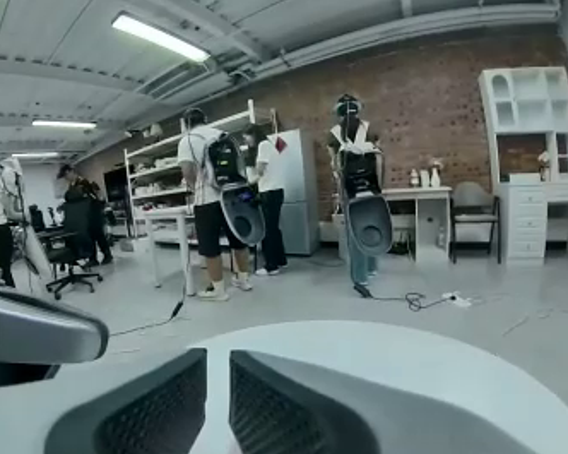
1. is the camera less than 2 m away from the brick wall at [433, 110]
Nope.
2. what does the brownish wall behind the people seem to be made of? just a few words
reddish-brown brick
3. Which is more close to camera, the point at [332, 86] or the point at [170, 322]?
The point at [170, 322].
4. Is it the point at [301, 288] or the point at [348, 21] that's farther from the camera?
The point at [348, 21].
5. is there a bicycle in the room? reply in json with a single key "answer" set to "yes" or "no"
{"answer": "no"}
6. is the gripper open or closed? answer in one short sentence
it's slightly open, with a narrow gap between the fingers.
